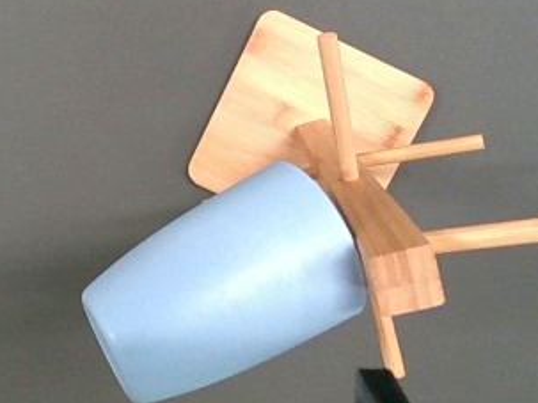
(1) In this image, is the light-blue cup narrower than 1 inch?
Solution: No
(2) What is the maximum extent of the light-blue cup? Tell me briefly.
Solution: Roughly 4.4 inches at its longest.
